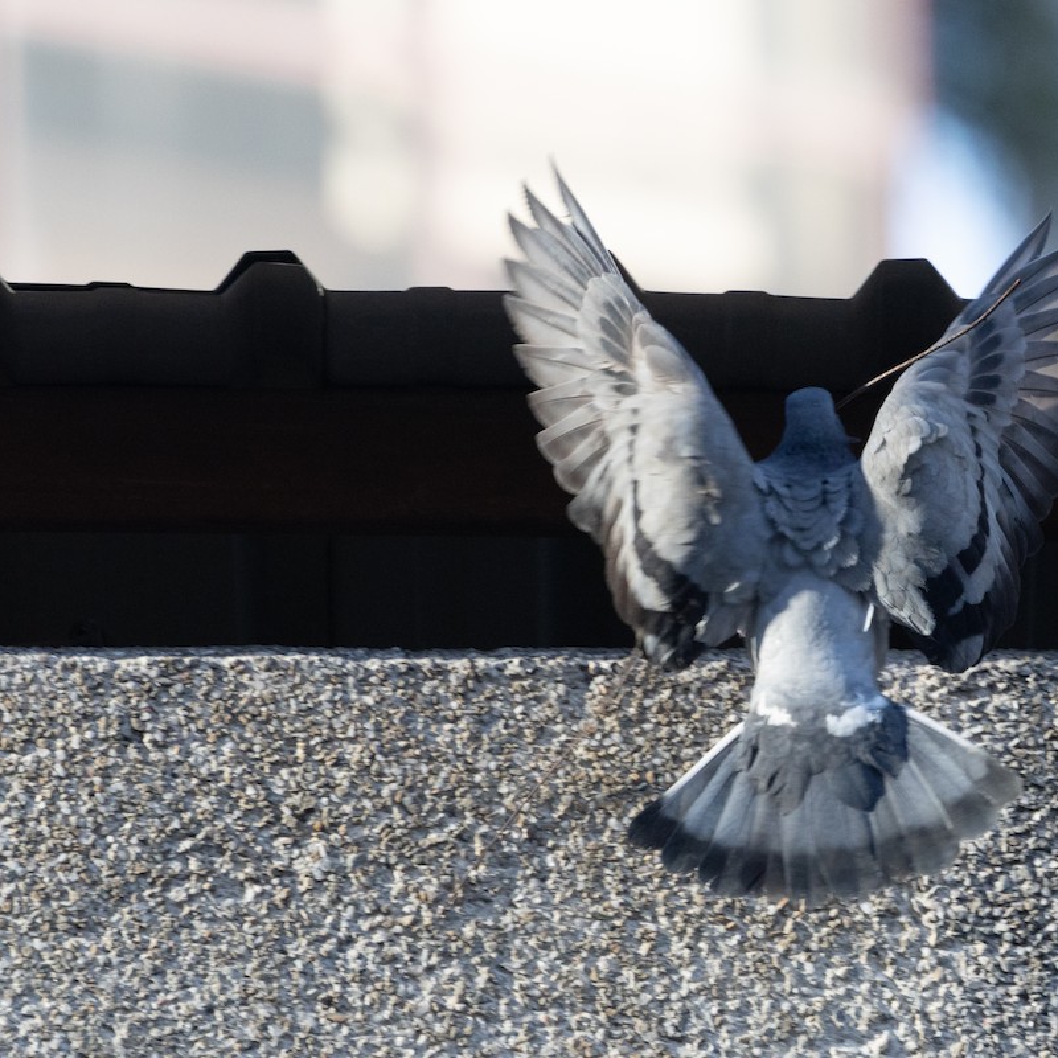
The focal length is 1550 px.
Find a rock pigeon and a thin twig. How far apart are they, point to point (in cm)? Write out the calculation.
Rock pigeon: at (810, 550), depth: about 68.9 cm
Thin twig: at (933, 347), depth: about 68.1 cm
Offset in the image plane: about 10.5 cm
Depth offset = 68.9 - 68.1 = 0.8 cm
Distance = sqrt(offset in the image plane^2 + depth offset^2) = sqrt(10.5^2 + 0.8^2) = 10.5 cm
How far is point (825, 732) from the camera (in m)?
0.681
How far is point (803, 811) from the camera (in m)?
0.679
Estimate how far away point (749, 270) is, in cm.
85.0
